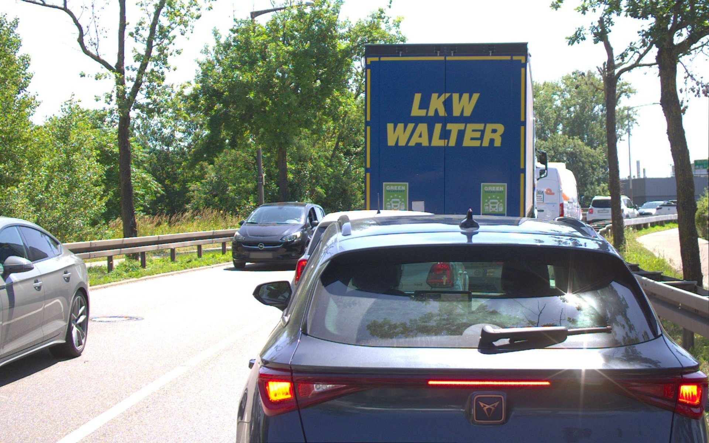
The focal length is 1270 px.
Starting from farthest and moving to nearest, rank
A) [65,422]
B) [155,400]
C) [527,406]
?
[155,400], [65,422], [527,406]

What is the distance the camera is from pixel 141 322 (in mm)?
15675

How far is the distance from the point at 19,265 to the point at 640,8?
8.03 m

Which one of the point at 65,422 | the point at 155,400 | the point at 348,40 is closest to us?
the point at 65,422

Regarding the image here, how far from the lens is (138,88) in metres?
27.9

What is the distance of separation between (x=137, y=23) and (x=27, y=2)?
8.85 feet

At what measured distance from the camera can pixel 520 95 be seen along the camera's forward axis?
19.7 meters

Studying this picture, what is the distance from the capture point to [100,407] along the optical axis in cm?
939

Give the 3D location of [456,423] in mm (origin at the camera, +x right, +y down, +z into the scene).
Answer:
(324, 637, 3920)

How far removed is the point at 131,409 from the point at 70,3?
1901 centimetres

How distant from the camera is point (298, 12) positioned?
131 ft

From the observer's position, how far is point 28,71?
31.1m

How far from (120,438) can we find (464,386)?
188 inches

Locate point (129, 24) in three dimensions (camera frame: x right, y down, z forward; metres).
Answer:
(-5.00, -4.32, 28.48)

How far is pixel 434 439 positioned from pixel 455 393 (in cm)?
15

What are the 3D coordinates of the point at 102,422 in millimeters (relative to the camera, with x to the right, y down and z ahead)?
(-1738, 1421, 8807)

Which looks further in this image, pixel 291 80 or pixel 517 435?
pixel 291 80

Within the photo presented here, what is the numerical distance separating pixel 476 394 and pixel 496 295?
0.44 metres

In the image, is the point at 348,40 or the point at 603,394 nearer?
the point at 603,394

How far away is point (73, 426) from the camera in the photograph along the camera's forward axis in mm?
8629

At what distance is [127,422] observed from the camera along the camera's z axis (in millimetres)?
8725

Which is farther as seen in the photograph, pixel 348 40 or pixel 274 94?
pixel 348 40

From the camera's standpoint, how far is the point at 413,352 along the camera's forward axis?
13.4 ft
